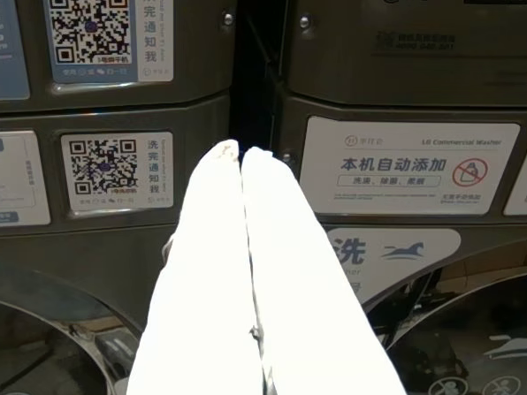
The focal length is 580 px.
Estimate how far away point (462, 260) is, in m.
0.645
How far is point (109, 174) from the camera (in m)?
0.553
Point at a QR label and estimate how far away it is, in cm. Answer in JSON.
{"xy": [118, 163], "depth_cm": 54.7}
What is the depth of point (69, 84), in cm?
49.1
